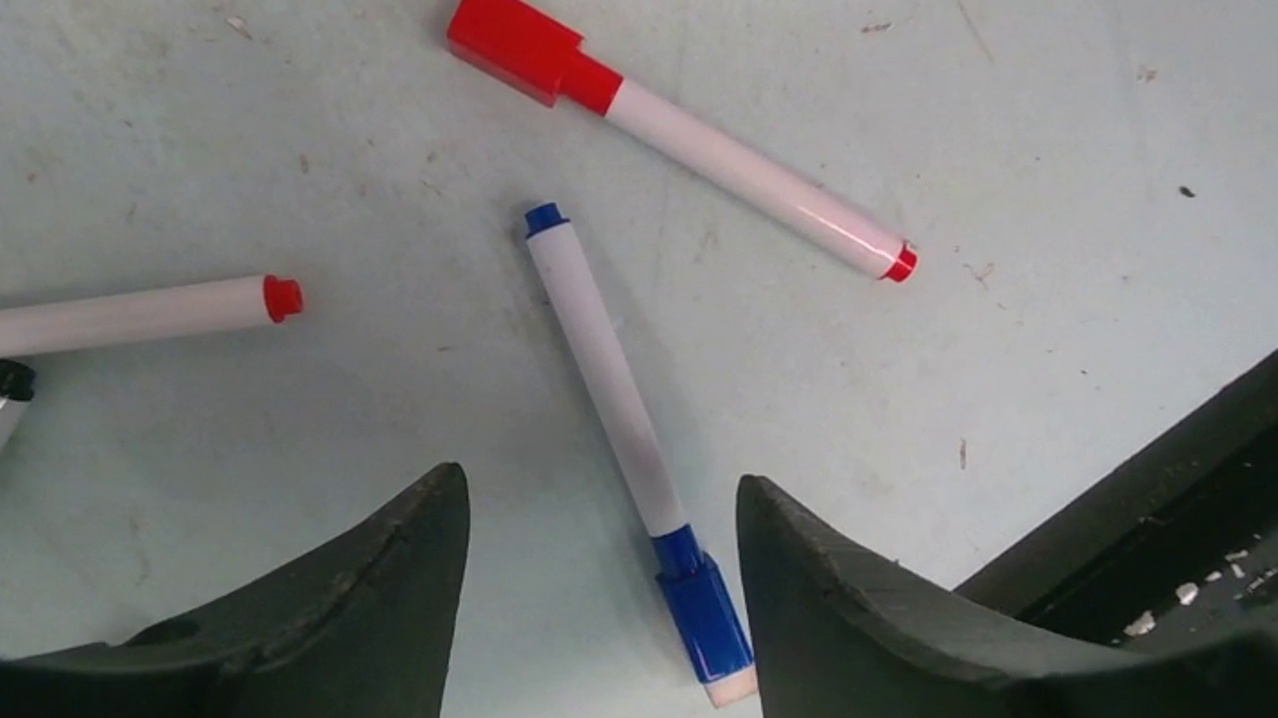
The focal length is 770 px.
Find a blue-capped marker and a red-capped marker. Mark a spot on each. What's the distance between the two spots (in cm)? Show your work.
Blue-capped marker: at (693, 587), depth: about 16.1 cm
Red-capped marker: at (508, 38), depth: about 14.7 cm
Offset across the image: about 11.5 cm
Depth offset = 16.1 - 14.7 = 1.4 cm
Total distance = sqrt(offset across the image^2 + depth offset^2) = sqrt(11.5^2 + 1.4^2) = 11.6 cm
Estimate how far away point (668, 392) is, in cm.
16.7
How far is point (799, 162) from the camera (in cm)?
16.5
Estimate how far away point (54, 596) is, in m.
0.16
